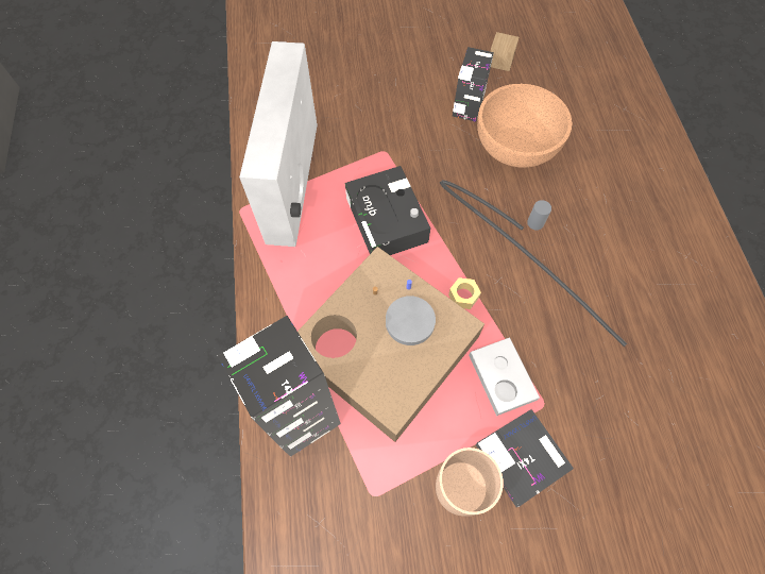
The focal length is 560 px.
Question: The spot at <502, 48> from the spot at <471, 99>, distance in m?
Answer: About 0.117 m.

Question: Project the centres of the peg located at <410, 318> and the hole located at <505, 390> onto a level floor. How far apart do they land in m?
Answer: About 0.127 m.

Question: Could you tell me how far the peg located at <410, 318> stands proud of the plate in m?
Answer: About 0.010 m.

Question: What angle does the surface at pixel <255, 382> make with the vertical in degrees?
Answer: About 90 deg.

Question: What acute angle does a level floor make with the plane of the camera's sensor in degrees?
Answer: About 25 deg.

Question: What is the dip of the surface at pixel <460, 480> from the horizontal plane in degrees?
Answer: About 0 deg.

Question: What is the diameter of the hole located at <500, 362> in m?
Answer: About 0.016 m.

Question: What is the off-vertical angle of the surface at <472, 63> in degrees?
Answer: About 90 deg.

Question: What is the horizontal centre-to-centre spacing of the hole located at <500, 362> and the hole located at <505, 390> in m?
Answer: About 0.032 m.

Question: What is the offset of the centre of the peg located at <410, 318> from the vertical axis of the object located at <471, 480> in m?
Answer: About 0.178 m.

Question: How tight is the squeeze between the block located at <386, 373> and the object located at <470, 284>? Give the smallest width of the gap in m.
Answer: About 0.013 m.

